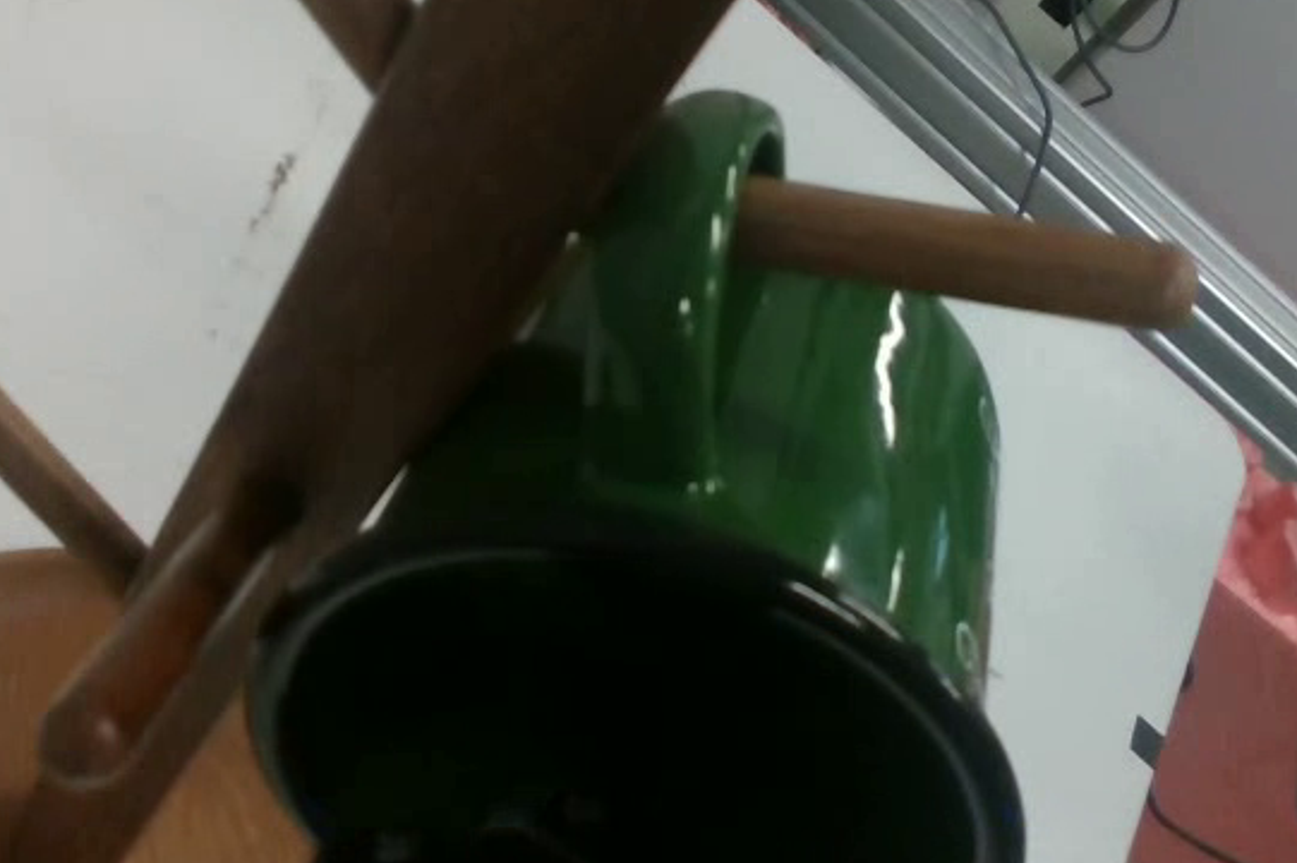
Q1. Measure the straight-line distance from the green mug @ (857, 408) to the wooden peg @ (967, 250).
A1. 0.027 meters.

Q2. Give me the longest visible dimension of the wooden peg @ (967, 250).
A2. 0.047 meters.

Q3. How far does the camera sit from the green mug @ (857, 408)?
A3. 0.169 meters.

